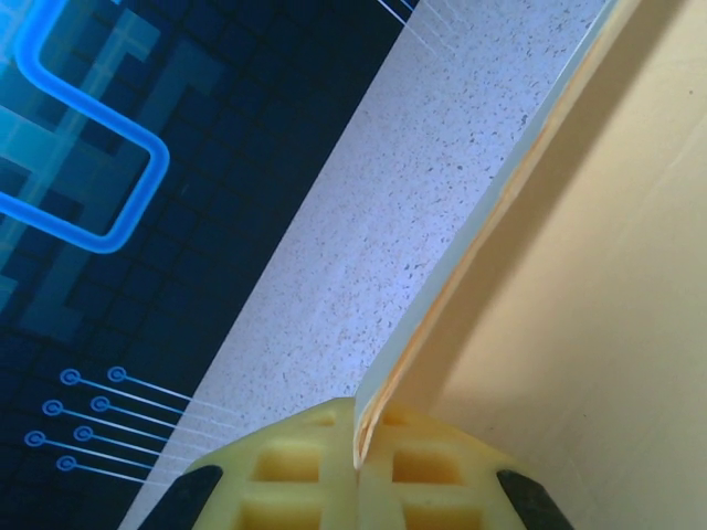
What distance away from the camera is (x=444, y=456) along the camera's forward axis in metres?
0.069

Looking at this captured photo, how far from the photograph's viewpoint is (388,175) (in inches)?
13.81

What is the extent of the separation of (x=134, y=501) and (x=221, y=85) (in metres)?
0.474

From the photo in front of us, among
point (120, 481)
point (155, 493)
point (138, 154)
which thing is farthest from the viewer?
point (120, 481)

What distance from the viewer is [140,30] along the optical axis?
40.2 centimetres

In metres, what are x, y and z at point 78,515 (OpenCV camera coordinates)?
(-0.306, 0.280, 0.475)

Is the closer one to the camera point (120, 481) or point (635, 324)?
point (635, 324)

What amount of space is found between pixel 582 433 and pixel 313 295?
266 millimetres

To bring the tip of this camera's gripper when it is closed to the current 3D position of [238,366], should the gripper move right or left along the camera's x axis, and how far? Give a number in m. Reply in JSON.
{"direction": "left", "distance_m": 0.115}

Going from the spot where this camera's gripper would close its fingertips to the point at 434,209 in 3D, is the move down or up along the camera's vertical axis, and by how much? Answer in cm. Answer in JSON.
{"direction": "up", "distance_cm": 7.0}

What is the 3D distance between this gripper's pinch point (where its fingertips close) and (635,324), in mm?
76

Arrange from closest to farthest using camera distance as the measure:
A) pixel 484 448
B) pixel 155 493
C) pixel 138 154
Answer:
pixel 484 448
pixel 138 154
pixel 155 493

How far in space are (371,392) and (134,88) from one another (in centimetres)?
44.1

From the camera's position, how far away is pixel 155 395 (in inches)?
18.85

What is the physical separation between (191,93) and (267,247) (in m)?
0.178

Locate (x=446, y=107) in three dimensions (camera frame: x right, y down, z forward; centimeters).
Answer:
(7.1, -11.9, 32.5)

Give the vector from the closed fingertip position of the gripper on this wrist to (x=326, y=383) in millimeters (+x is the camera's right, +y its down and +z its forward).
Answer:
(-19, 44, 190)

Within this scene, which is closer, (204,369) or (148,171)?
(148,171)

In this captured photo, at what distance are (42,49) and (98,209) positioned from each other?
145 millimetres

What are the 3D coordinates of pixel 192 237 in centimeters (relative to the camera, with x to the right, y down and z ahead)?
(-17.2, -2.8, 45.9)

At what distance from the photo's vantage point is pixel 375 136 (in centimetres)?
41.5

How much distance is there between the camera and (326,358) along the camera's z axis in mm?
298

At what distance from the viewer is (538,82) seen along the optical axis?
249 mm

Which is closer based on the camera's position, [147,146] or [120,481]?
[147,146]

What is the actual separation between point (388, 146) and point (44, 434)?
0.456 metres

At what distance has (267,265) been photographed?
493mm

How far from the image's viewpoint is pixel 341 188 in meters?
0.421
